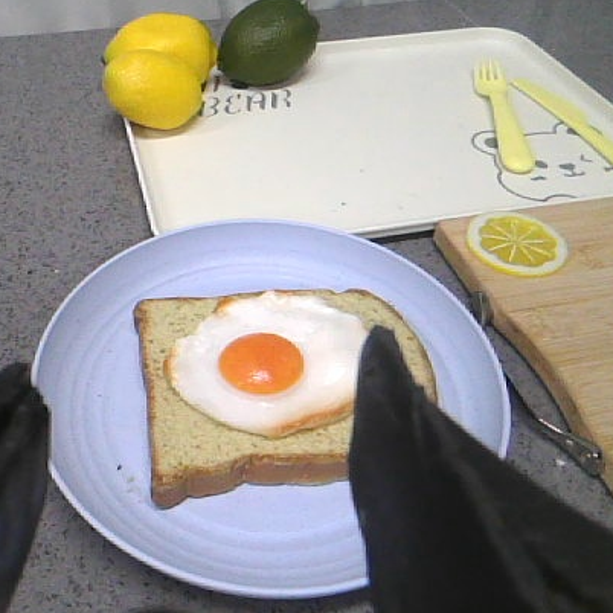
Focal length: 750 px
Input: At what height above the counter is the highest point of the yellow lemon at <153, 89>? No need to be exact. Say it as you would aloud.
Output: six centimetres
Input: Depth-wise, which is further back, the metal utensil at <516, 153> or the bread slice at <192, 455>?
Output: the metal utensil
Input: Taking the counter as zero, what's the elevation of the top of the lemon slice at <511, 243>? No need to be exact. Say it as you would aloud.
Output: two centimetres
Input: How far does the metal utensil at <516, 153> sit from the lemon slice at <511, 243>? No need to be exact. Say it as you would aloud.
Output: twelve centimetres
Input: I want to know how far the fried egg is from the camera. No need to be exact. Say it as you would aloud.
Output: thirty-five centimetres
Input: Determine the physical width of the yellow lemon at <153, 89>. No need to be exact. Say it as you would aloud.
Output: seven centimetres
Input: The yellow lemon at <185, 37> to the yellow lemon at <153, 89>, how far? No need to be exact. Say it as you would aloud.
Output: seven centimetres
